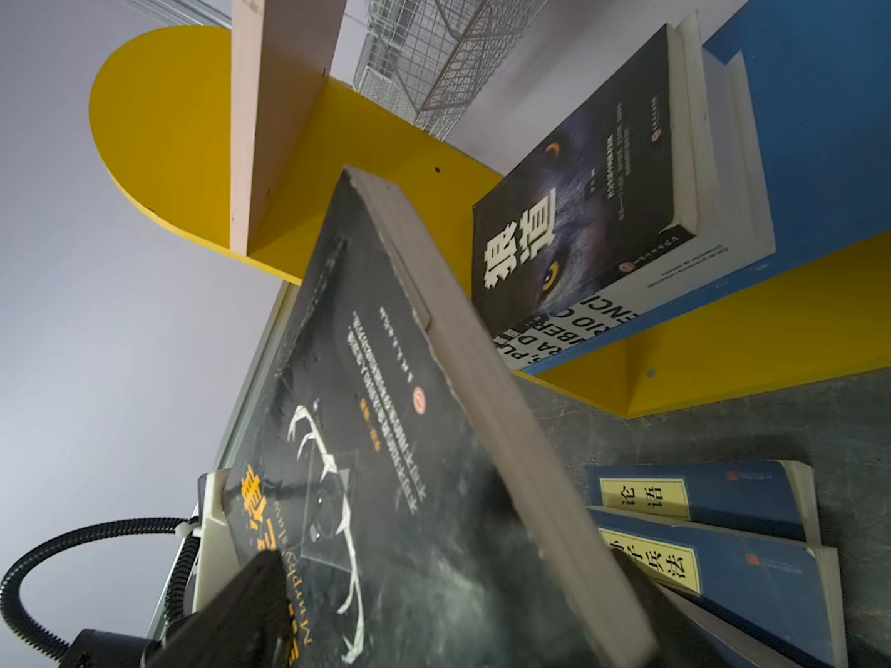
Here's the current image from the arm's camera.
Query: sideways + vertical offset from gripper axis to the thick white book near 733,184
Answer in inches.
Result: 6.2 in right and 2.1 in up
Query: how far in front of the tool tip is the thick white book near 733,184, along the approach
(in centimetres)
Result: 16.5 cm
